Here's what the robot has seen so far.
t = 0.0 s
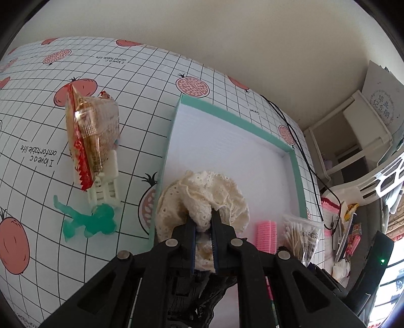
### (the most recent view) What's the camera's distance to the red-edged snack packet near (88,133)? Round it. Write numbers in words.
six centimetres

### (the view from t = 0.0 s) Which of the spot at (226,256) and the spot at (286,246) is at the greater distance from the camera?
the spot at (286,246)

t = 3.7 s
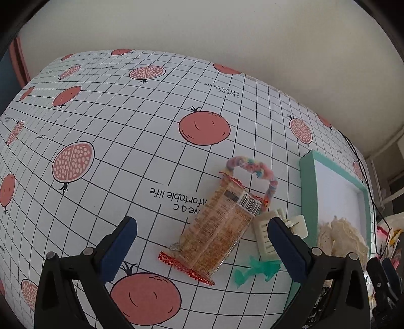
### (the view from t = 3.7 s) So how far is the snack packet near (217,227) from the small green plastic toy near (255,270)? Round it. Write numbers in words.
seven centimetres

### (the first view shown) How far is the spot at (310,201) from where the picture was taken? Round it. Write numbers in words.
twenty-eight centimetres

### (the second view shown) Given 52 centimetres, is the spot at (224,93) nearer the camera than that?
yes

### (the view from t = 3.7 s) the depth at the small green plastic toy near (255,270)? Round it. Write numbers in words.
thirteen centimetres

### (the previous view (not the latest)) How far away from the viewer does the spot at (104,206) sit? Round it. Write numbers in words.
nine centimetres

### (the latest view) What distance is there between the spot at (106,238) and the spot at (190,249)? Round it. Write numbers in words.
seven centimetres

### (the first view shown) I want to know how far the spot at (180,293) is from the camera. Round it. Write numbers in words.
nine centimetres

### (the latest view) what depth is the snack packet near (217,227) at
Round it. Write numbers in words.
twelve centimetres

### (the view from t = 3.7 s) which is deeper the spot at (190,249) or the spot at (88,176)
the spot at (88,176)

